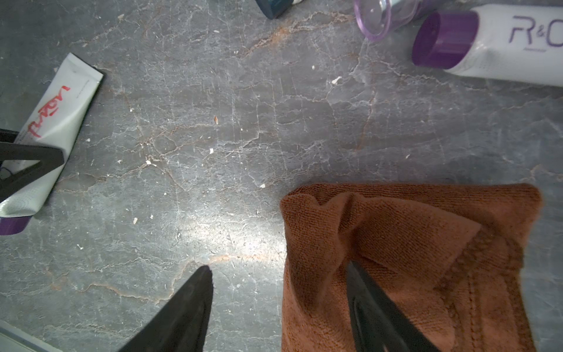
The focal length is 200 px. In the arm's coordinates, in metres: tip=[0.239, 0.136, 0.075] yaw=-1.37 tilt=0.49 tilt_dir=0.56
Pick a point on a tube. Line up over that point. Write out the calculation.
Tube: pixel (53, 123)
Where the gripper would land: (285, 263)
Offset right in the picture: about -0.230 m
Offset up in the picture: about 0.092 m
Picture right, in the arm's axes = (cos(yaw), sin(yaw)) = (cos(-1.37), sin(-1.37)) = (0.199, -0.980)
Picture up, in the arm's axes = (-sin(yaw), cos(yaw)) = (0.980, 0.199)
Move = offset right * picture right + offset up * picture up = -0.230 * (0.199, -0.980) + 0.092 * (0.980, 0.199) = (0.044, 0.244) m
Target = tip + move = (0.239, 0.136) + (0.044, 0.244) = (0.283, 0.380) m
Distance to move = sqrt(0.044^2 + 0.244^2) = 0.248 m
Already lined up (within 0.02 m)? 0.248 >= 0.02, so no
